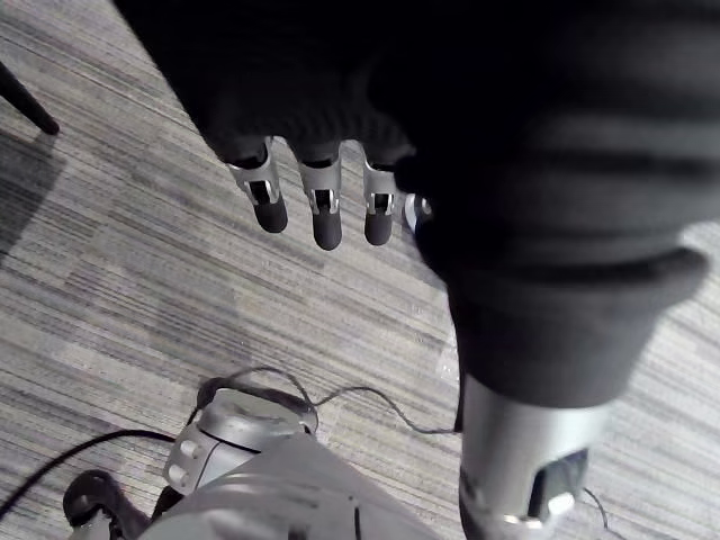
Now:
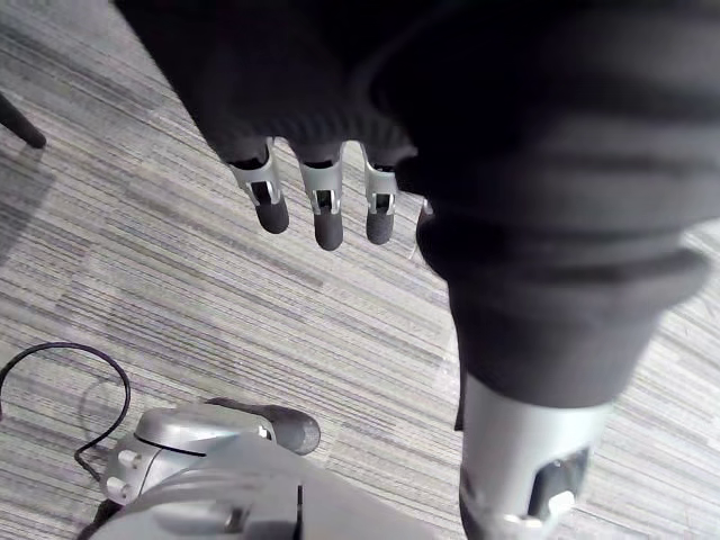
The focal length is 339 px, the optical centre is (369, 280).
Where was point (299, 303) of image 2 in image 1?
[300, 284]
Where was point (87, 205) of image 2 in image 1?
[96, 188]
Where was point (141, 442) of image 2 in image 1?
moved
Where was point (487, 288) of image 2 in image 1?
on the gripper
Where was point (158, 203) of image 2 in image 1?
[163, 186]
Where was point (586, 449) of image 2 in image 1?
on the gripper
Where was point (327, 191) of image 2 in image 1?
on the gripper
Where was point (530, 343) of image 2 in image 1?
on the gripper
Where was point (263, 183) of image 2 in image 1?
on the gripper
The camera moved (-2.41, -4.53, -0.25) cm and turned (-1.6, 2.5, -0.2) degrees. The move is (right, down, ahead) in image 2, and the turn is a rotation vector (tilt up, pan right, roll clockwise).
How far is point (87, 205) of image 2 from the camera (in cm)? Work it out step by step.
Same point in image 1: (96, 188)
Lens distortion: small
Corrected for the turn = (96, 188) rotated by (1.6, -2.5, 0.2) degrees = (69, 173)
Shift in y = 173 − 205 = -32 px
Pixels from centre = 173 − 280 = -107 px
Depth = (focal length × move down − pixels from centre × move ahead) ÷ shift = (339 × (-4.53) − (-107) × (-0.25)) ÷ (-32) = (-1535.67 − 26.75) ÷ (-32) = -1562.42 ÷ (-32) = 48.8 cm
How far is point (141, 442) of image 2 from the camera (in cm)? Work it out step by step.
Same point in image 1: it moved, so can't triangulate
Depth by eye ≈ 26.4 cm
